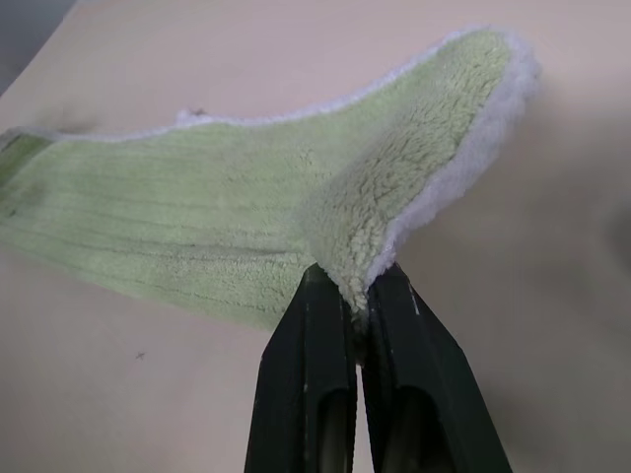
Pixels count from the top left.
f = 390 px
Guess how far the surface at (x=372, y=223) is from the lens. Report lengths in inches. I'd say 3.0 inches.
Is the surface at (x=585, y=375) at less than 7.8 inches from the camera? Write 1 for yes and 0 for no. 1
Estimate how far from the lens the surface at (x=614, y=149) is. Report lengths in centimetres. Roughly 11.9 centimetres.
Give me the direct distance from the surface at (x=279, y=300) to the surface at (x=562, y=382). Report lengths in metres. About 0.079 metres, straight-line.
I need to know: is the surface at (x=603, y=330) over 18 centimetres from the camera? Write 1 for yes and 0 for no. 0
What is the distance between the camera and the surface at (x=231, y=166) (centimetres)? 18.2 centimetres or so.
